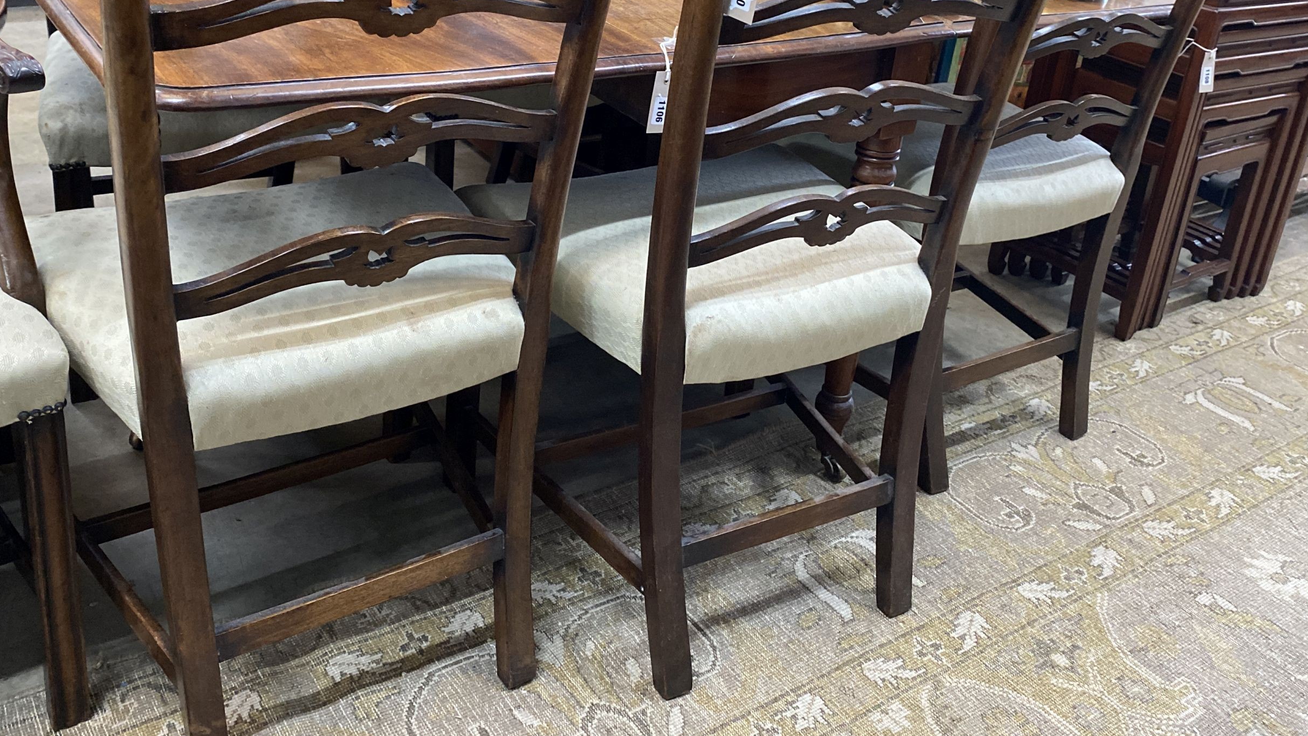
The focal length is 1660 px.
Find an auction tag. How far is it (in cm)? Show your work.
Pixel: (660, 90)
Edge pixels: (652, 133), (670, 38)
Apparent span = sqrt((670 - 652)**2 + (133 - 38)**2) = 97 px
Real span ~ 10.5 cm
Depth = focal length * real span / apparent span = 1660 * 10.5 / 97 = 179.7 cm
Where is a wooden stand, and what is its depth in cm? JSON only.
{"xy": [1218, 130], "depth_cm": 274.6}
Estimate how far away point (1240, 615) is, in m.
2.120
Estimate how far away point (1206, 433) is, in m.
2.543
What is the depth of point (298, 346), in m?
1.621
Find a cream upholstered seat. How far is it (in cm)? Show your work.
Pixel: (296, 325)
Edge pixels: (48, 301), (520, 315)
Apparent span = sqrt((520 - 48)**2 + (315 - 301)**2) = 472 px
Real span ~ 47.7 cm
Depth = focal length * real span / apparent span = 1660 * 47.7 / 472 = 167.8 cm
